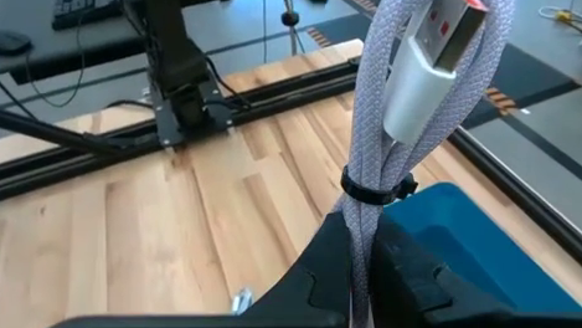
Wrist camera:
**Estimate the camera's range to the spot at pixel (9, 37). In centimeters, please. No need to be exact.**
90

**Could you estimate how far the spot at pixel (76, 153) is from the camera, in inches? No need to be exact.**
27

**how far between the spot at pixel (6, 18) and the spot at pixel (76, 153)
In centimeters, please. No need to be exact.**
58

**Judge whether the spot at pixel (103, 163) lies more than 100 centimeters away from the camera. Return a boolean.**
false

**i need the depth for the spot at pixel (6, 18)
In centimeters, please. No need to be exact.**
102

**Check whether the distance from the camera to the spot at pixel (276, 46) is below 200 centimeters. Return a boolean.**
false

